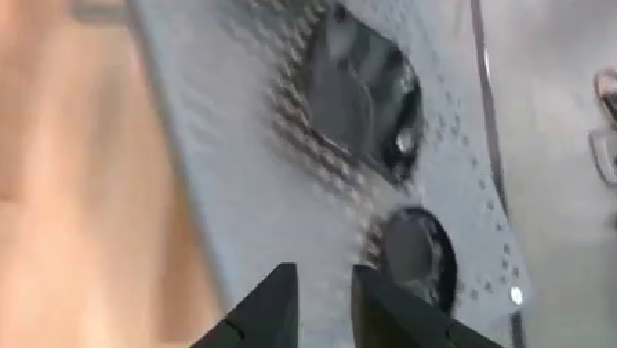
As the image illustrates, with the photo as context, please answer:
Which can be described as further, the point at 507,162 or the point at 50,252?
the point at 507,162

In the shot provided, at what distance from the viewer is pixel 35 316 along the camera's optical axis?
10.39 inches

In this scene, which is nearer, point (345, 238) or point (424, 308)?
point (424, 308)

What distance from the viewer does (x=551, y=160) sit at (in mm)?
2231

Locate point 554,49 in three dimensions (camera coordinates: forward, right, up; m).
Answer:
(2.593, 1.351, 0.684)

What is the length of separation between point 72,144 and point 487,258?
0.964 ft

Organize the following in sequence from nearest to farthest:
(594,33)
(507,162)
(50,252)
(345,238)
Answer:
1. (345,238)
2. (50,252)
3. (507,162)
4. (594,33)

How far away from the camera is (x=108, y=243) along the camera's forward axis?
0.30m

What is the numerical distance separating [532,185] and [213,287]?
215.6cm

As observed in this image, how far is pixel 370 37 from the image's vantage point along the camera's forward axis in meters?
0.27

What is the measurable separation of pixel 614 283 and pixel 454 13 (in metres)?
1.51

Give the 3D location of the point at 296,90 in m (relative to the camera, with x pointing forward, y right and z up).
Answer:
(0.254, -0.007, 0.046)

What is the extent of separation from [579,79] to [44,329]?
2984mm

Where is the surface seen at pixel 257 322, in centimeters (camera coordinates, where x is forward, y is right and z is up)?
(7.2, -0.8, -2.4)

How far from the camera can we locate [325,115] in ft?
0.82

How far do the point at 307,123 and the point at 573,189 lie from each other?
239.1 cm

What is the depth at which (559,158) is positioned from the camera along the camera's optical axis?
227.8 cm

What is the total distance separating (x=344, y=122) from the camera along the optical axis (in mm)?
252

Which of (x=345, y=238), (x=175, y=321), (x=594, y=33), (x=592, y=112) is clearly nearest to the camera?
(x=345, y=238)

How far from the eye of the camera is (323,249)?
231mm

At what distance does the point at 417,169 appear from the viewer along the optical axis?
287mm

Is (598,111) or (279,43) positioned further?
(598,111)

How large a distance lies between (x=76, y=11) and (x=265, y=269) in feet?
0.87
